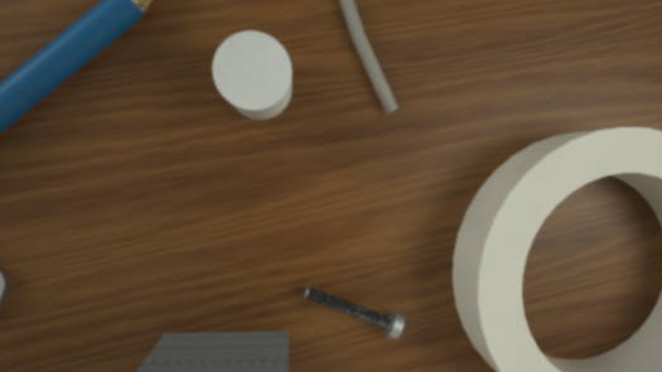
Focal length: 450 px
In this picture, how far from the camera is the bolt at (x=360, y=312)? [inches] 6.3in.
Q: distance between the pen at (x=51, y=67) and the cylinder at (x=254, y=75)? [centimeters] 6.6cm.
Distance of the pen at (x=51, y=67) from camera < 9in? Yep.
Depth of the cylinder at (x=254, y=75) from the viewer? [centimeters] 13.1cm.
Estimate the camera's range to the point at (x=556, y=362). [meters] 0.168m.
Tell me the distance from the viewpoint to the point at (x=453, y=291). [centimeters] 17.0cm.
